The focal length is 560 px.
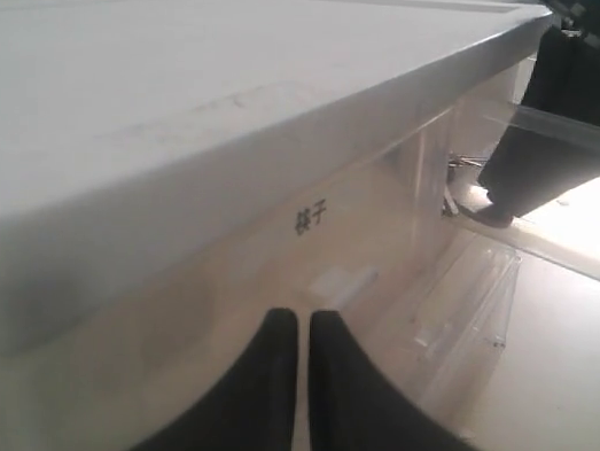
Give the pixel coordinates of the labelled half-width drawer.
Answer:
[311, 217]

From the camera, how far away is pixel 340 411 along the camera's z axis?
0.076m

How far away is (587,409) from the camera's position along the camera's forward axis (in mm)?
366

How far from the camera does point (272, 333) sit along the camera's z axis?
0.102 meters

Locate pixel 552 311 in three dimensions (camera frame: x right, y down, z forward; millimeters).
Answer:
(208, 71, 466)

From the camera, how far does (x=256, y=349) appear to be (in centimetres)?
9.6

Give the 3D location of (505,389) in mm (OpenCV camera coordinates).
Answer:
(139, 111, 383)

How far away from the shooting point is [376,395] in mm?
82

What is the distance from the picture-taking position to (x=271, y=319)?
0.356ft

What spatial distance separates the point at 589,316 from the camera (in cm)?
46.0

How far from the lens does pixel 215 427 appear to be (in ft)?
0.233
